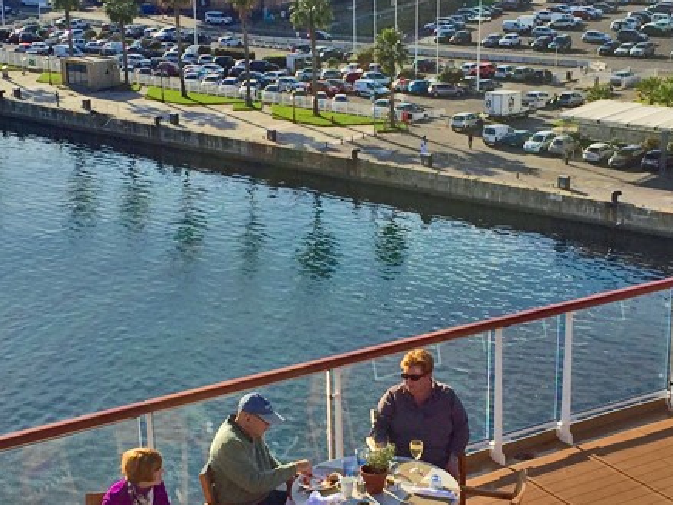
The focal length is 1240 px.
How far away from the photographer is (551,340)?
750 cm

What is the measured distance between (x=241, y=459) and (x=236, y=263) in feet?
98.6

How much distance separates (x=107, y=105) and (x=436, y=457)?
1913 inches

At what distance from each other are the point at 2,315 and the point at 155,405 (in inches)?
1029

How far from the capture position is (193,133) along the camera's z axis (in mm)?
47892

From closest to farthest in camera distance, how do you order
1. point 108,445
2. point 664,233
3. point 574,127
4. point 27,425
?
point 108,445 → point 27,425 → point 664,233 → point 574,127

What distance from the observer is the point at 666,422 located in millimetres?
7868

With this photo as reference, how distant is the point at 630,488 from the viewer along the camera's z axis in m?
7.00

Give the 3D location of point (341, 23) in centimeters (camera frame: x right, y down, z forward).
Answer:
(35, -1397, 7633)

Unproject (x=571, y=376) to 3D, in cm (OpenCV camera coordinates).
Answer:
(145, 76, 754)

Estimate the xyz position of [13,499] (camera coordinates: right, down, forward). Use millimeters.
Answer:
(-1536, 1175, 5891)

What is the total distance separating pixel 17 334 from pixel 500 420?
23.9m

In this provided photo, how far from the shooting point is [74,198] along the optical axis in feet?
141

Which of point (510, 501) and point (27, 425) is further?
point (27, 425)

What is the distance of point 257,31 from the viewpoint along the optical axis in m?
74.1

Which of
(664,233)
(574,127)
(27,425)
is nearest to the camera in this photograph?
(27,425)

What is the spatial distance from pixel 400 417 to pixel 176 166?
41591 millimetres

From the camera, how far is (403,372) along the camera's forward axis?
248 inches

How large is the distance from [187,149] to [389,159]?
31.5 feet

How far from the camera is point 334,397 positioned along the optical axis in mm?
6714

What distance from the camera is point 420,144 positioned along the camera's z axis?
146 ft

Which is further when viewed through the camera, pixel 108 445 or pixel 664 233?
pixel 664 233

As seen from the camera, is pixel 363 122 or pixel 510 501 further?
pixel 363 122
